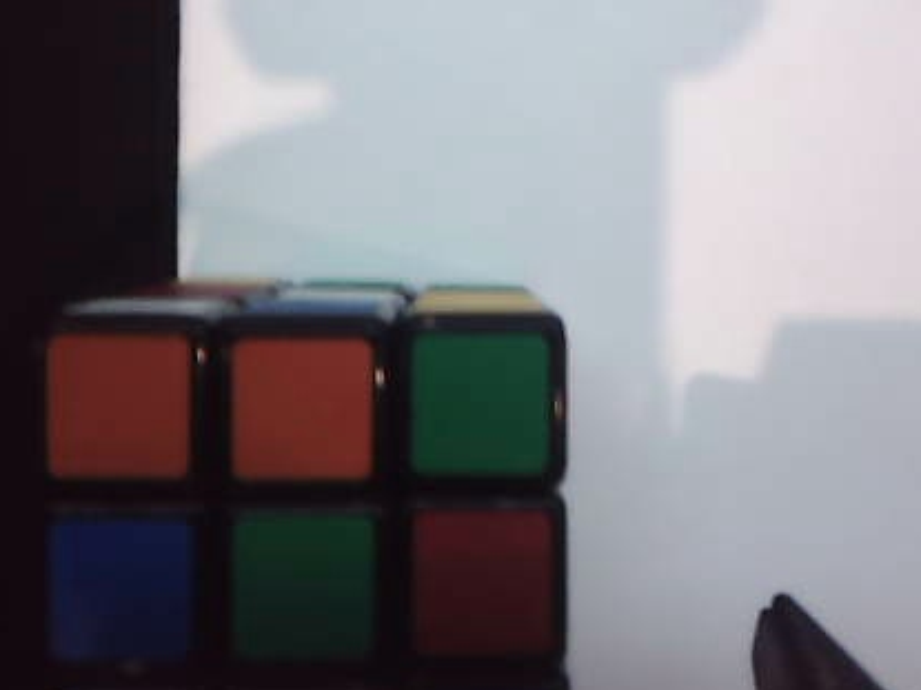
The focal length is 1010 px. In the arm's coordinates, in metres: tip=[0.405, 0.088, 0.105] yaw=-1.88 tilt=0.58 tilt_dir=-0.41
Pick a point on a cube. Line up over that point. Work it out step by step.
Cube: at (305, 562)
Going straight down, the gripper lands at: (393, 590)
Gap right in the image ≈ -0.009 m
Gap up in the image ≈ 0.003 m
Image right, in the arm's axes = (cos(yaw), sin(yaw)) = (cos(-1.88), sin(-1.88)) = (-0.304, -0.953)
Image up, in the arm's axes = (-sin(yaw), cos(yaw)) = (0.953, -0.304)
Move = gap right × image right + gap up × image up = -0.009 × (-0.304, -0.953) + 0.003 × (0.953, -0.304) = (0.006, 0.008) m
New position = tip + move = (0.405, 0.088) + (0.006, 0.008) = (0.411, 0.096) m
Distance to move = √(0.006² + 0.008²) = 0.010 m
Lined up before the move (within 0.02 m)? 0.010 < 0.02, so yes
